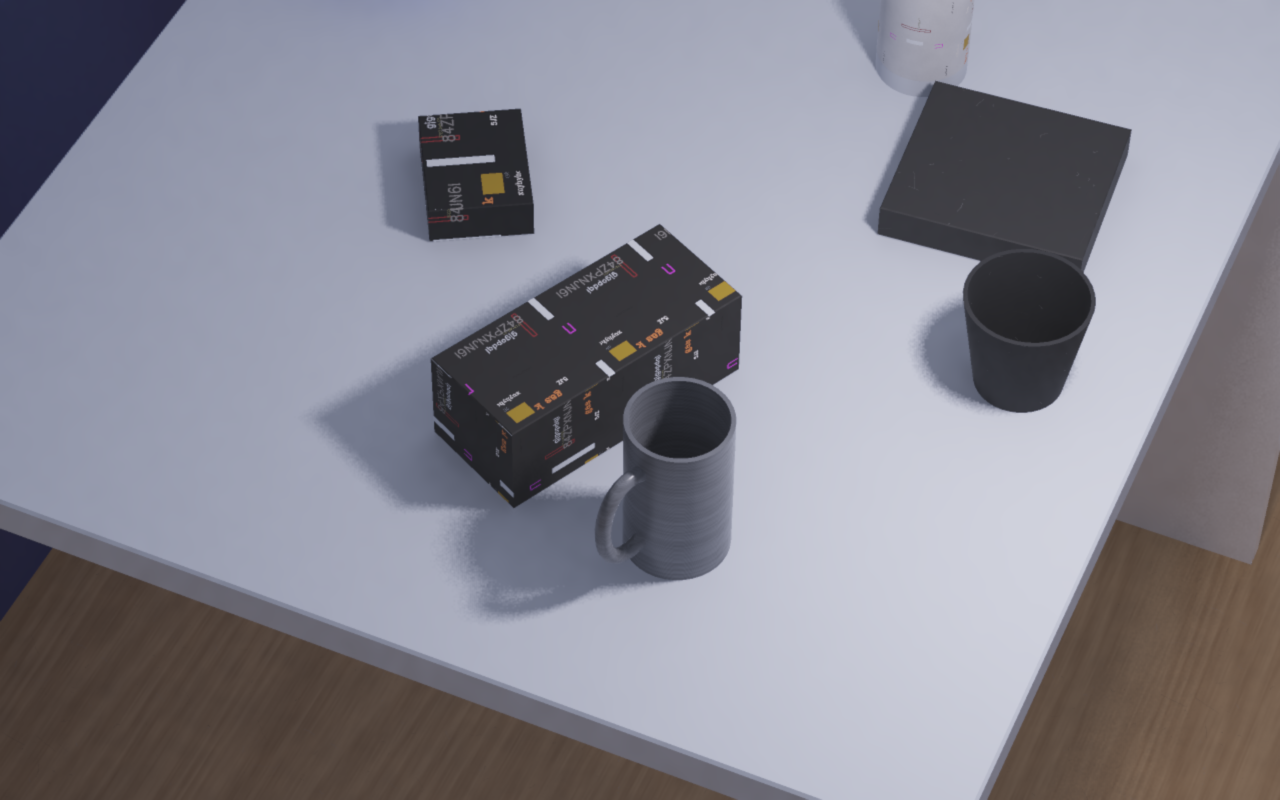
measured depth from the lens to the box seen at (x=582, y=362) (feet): 7.3
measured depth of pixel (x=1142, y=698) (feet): 9.9
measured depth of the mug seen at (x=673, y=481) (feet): 7.0
